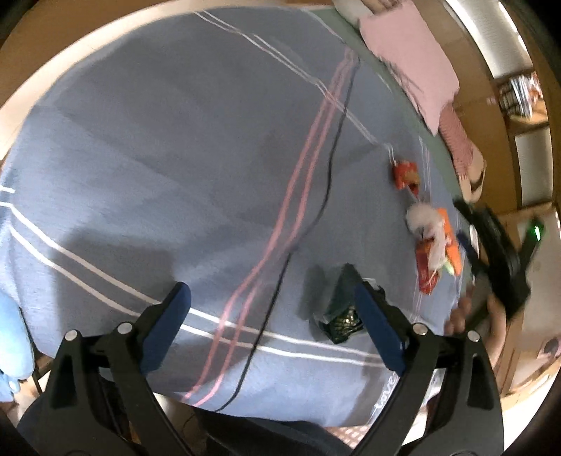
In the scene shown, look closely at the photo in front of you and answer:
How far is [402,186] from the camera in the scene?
0.960ft

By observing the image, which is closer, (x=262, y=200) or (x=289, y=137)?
(x=262, y=200)

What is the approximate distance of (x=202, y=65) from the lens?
0.540 feet

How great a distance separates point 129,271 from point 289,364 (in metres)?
0.155

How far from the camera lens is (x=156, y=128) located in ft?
0.455

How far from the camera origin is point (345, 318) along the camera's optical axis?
0.166 m

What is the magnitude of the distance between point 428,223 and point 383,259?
0.122m

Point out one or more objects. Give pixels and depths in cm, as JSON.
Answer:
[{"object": "dark crumpled wrapper", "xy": [341, 315], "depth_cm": 16.5}]

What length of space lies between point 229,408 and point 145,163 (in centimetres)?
21.2

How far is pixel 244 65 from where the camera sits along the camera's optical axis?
7.50 inches

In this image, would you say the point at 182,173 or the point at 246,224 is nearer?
the point at 182,173

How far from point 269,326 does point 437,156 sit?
77.3cm

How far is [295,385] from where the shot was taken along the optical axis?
0.552 ft

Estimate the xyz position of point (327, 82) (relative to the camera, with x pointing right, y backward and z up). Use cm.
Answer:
(8.4, -26.4, 21.4)

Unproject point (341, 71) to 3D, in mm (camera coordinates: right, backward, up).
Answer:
(124, -298, 274)

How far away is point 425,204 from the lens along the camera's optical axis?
0.965 feet

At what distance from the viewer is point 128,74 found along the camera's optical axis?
12.5cm

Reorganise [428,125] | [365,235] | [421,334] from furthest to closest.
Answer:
[428,125], [365,235], [421,334]
